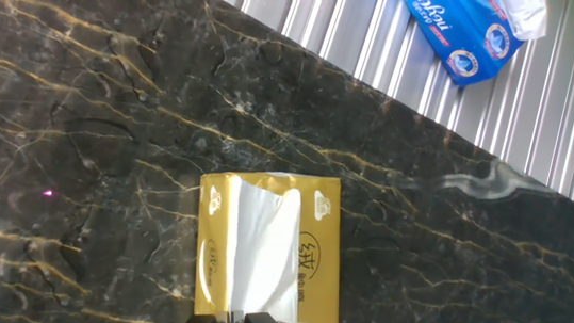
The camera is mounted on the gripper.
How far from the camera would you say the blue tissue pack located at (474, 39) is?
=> 419 millimeters.
